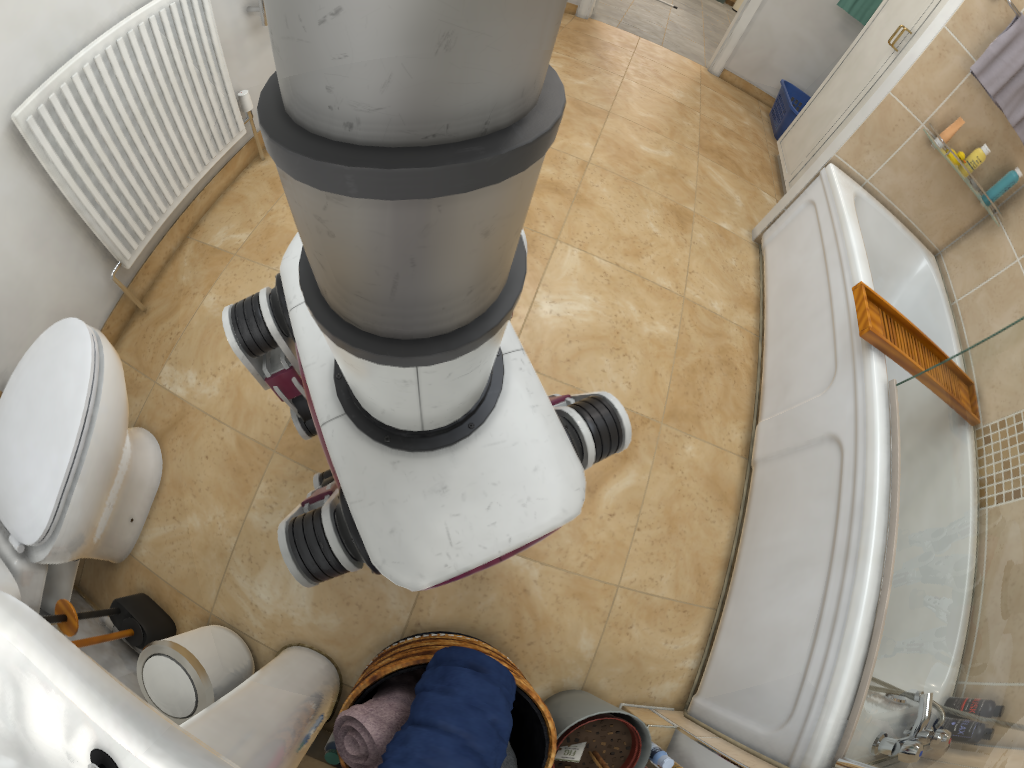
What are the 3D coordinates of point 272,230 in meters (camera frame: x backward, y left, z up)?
(-1.135, 0.752, 0.482)

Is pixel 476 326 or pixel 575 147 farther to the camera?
pixel 575 147

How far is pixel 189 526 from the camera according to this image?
81.4 centimetres

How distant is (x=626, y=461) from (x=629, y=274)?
1.968ft

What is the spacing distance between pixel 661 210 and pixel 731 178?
1.924 ft

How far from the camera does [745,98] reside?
2.095 m

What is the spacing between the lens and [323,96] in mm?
112

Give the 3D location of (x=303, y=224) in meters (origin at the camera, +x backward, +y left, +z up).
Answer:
(-0.177, 0.099, 0.076)

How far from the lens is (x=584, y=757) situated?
24.96 inches

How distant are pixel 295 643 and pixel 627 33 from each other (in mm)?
3501

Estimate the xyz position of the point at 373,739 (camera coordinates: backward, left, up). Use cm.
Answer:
(-43.6, 19.7, -50.6)

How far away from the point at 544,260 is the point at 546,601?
0.952 metres

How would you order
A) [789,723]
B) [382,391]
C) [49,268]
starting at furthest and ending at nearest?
[49,268] > [789,723] > [382,391]

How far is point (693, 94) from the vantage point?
6.287 ft

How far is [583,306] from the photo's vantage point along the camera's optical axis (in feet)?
4.007

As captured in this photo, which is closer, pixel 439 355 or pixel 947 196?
pixel 439 355

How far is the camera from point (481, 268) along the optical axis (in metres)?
0.215

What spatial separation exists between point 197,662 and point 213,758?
61.2cm

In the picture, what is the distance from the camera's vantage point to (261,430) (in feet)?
3.075

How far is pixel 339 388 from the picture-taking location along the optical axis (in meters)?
0.447

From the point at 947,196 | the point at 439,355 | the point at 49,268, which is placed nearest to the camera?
the point at 439,355

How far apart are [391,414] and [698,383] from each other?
41.84 inches
